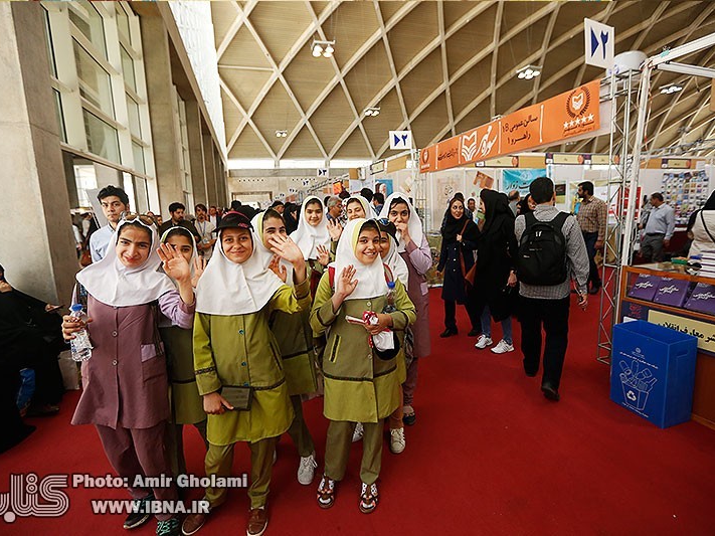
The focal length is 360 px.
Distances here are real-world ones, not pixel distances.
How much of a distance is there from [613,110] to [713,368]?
246 centimetres

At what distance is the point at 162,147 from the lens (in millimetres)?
7454

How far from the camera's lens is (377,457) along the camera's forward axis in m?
2.09

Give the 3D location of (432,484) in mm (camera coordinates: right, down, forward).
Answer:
(472, 1354, 2240)

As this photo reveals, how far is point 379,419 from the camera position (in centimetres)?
201

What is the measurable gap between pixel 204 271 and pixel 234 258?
156mm

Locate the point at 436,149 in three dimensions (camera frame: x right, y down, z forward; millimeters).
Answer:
(1547, -2308, 6966)

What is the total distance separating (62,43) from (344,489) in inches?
221

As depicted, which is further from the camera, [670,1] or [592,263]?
[670,1]

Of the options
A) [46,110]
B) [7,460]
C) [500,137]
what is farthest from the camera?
[500,137]

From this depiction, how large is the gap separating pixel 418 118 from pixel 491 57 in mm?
4571

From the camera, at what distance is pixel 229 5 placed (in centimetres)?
1450

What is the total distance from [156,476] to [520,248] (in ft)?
9.94

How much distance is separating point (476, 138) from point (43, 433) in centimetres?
638

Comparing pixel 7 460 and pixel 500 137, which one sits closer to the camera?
pixel 7 460

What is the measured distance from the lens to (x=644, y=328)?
2.97 m

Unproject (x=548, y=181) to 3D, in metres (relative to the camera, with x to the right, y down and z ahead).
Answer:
(1.62, -0.73, 3.02)

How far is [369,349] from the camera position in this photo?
6.48 ft

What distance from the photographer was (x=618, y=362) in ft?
9.73

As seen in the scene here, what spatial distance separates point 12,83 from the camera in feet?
10.1

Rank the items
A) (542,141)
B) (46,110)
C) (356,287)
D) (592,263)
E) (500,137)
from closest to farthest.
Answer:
(356,287), (46,110), (542,141), (500,137), (592,263)

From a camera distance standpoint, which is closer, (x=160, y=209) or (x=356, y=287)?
(x=356, y=287)

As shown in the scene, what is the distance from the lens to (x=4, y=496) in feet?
7.69
